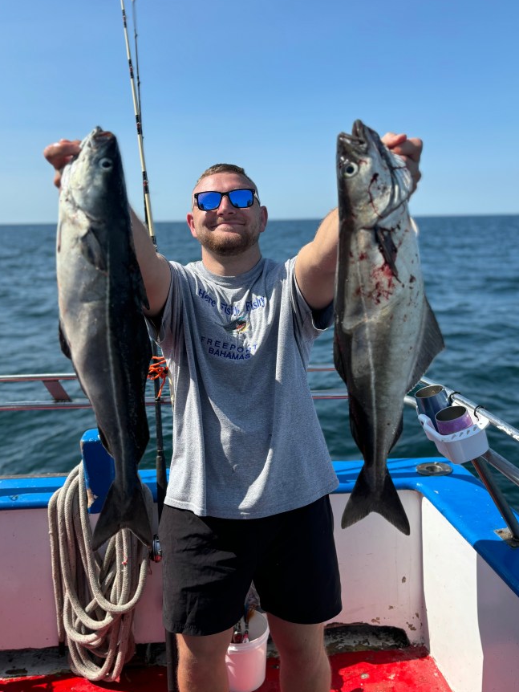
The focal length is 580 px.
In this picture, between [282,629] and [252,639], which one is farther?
[252,639]

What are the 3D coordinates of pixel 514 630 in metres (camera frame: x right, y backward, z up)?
(1.18, -2.65, -1.31)

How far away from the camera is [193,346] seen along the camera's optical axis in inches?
104

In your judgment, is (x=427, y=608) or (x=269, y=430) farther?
(x=427, y=608)

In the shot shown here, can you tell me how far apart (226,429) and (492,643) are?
1735mm

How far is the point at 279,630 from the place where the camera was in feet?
8.87

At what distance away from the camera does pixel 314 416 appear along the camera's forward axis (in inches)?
107

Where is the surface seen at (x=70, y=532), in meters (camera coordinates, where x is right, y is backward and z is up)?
(-1.14, -3.50, -1.12)

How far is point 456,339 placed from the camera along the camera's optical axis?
16360mm

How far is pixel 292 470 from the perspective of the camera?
8.45ft

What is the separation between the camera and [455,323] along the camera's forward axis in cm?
1840

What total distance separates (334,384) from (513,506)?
531cm

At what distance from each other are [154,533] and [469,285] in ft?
85.1

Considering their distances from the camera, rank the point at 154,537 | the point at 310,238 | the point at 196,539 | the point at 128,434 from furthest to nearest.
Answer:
the point at 310,238
the point at 154,537
the point at 196,539
the point at 128,434

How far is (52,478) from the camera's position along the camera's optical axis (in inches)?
154

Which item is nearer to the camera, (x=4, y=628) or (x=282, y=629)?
(x=282, y=629)

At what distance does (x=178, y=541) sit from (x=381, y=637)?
6.74ft

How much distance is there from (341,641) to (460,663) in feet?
2.92

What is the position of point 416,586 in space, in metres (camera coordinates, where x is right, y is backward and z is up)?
(1.02, -3.73, -1.56)

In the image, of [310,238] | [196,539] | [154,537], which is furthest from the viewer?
[310,238]

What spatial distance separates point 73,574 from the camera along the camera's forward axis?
3562mm

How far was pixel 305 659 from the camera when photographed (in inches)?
105

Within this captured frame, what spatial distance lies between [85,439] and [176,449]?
1.03m
